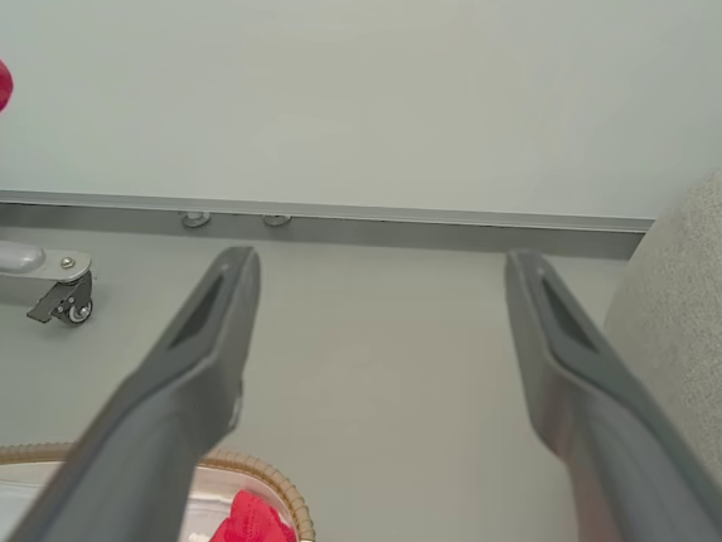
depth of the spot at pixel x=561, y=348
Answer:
0.085 metres
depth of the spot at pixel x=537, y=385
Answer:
0.089 metres
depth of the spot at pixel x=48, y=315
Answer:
0.665 metres
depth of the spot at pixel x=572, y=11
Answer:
0.536 metres
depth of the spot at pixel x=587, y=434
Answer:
0.076 metres
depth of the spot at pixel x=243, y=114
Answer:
0.655 metres
